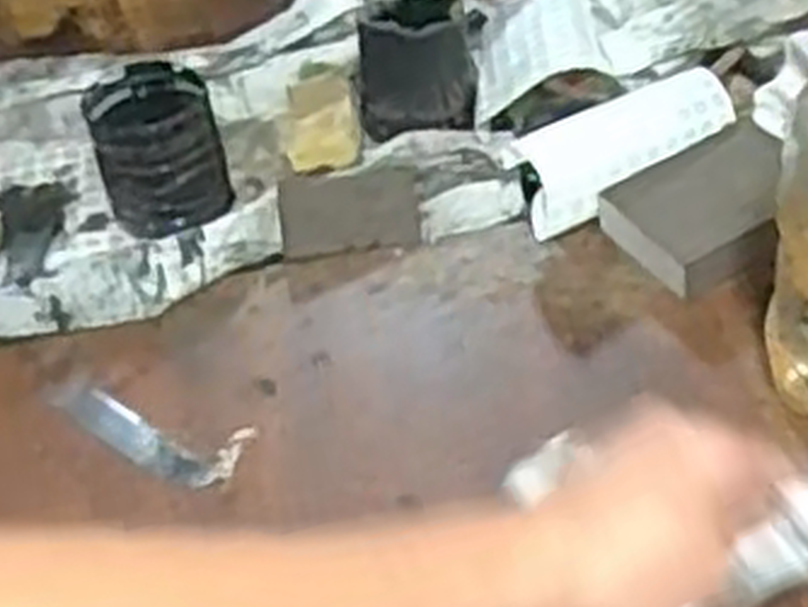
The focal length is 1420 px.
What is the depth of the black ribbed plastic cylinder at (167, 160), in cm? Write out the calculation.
Edge pixels: (134, 62), (182, 232)
Physical size ≈ 9.4 cm
Size in pixels = √((182 − 134)² + (232 − 62)²) = 177 px
Depth = focal length × physical size / size in pixels = 1420 × 9.4 / 177 = 75.4 cm
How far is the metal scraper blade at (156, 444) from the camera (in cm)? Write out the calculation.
Edge pixels: (51, 402), (241, 457)
Physical size ≈ 8.9 cm
Size in pixels = √((241 − 51)² + (457 − 402)²) = 198 px
Depth = focal length × physical size / size in pixels = 1420 × 8.9 / 198 = 63.8 cm
